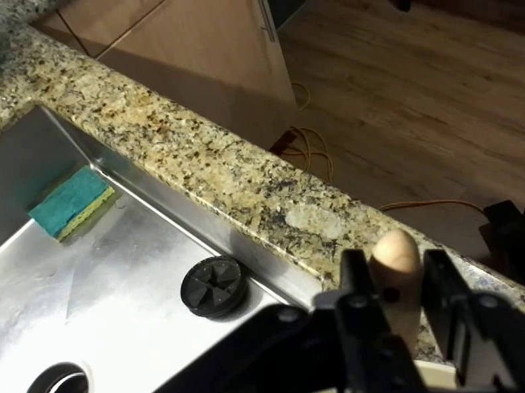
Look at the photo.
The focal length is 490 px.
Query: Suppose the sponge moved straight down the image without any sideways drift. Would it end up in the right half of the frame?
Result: no
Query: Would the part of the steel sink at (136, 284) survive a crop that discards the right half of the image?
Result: yes
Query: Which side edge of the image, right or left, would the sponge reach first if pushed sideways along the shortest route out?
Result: left
